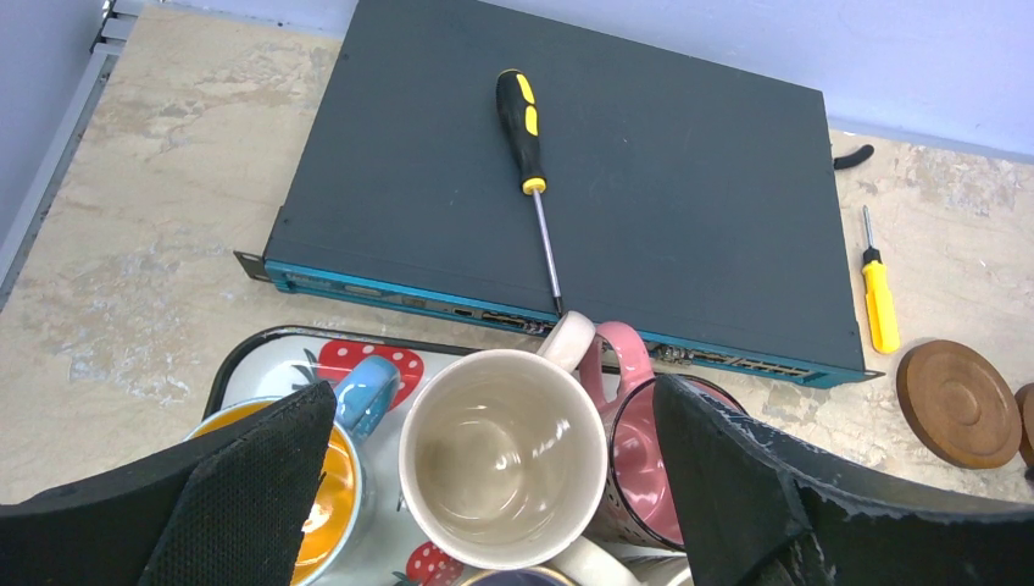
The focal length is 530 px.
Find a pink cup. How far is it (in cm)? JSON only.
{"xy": [637, 521], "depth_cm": 24.1}
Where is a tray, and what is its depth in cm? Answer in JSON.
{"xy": [292, 354], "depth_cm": 35.4}
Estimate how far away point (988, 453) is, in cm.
42.9
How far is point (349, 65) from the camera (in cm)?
40.8
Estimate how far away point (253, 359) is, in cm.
34.8
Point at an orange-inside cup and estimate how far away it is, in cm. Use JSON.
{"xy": [332, 513], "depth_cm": 23.0}
